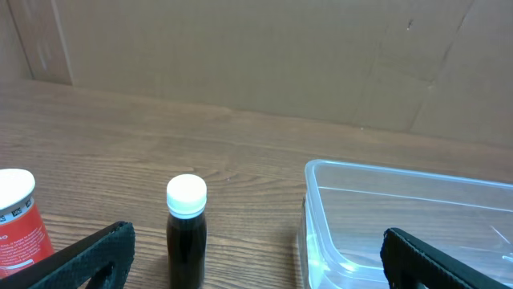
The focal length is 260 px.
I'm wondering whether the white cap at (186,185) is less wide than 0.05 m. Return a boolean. True
